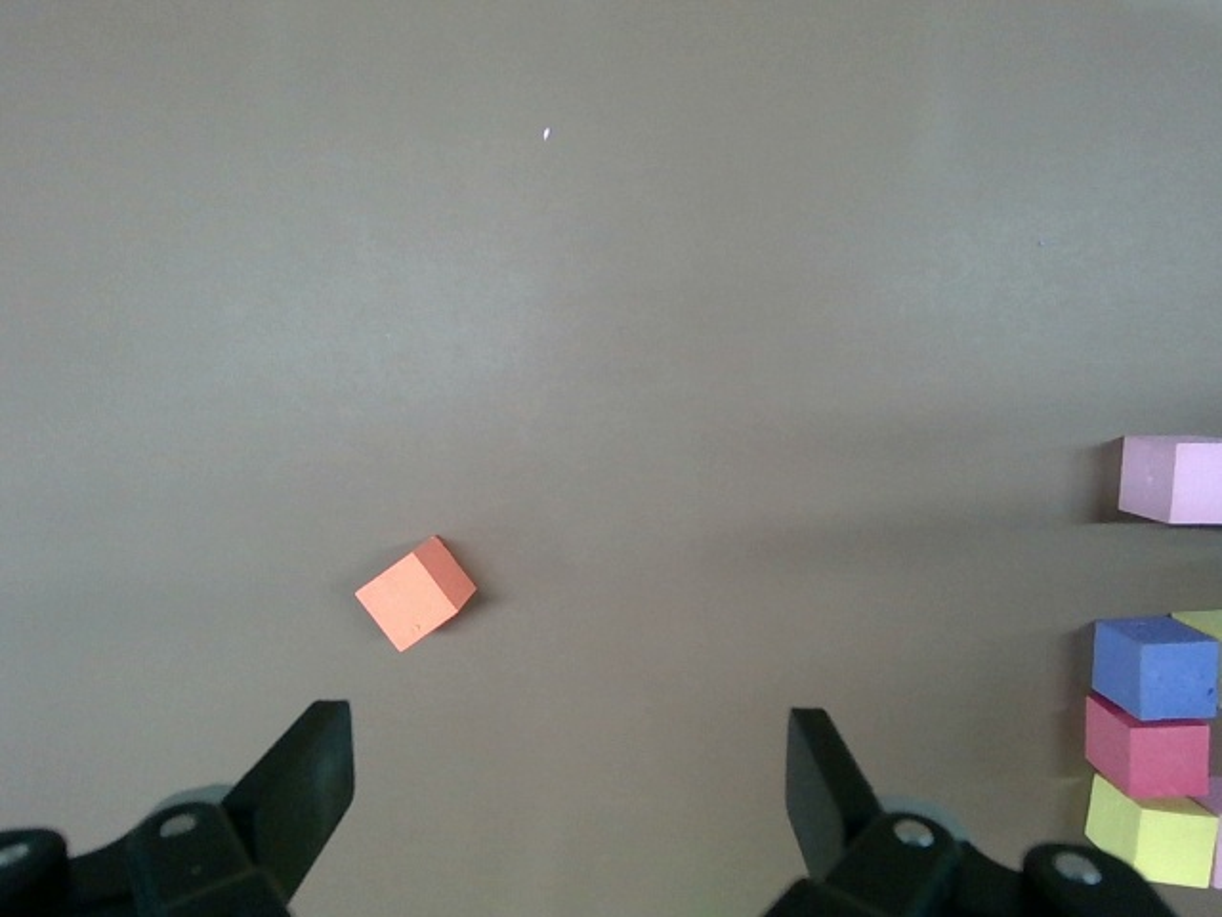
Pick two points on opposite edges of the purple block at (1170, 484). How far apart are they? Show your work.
Real size ≈ 6.3 cm
Edge pixels: (1170, 436), (1170, 522)
Apparent size = 522 − 436 = 86 px
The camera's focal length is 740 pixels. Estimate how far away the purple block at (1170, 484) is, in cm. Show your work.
Distance = focal length × real size ÷ apparent size = 740 × 6.3 ÷ 86 = 54.2 cm
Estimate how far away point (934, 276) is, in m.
0.591
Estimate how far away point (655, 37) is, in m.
0.576
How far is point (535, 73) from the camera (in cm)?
58.3
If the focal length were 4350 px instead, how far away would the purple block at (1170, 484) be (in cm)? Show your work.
Distance = focal length × real size ÷ apparent size = 4350 × 6.3 ÷ 86 = 318.7 cm
